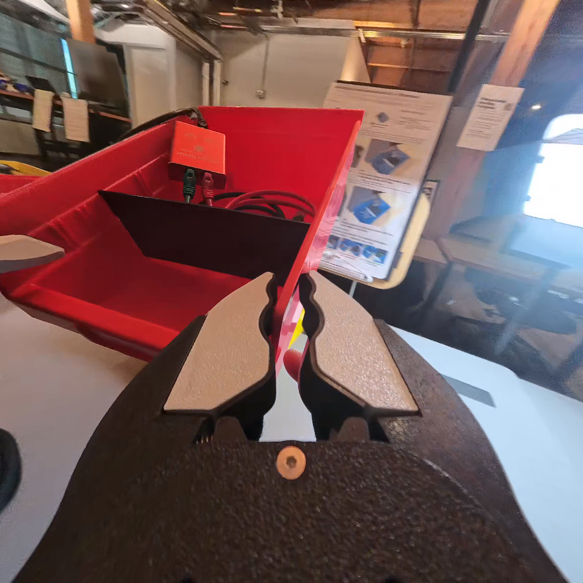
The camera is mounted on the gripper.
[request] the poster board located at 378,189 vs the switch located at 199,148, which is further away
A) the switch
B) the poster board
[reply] B)
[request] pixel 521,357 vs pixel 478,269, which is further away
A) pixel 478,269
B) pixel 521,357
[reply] B)
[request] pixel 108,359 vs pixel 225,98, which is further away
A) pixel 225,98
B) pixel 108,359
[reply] A)
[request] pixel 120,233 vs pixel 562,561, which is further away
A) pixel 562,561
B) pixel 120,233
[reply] A)
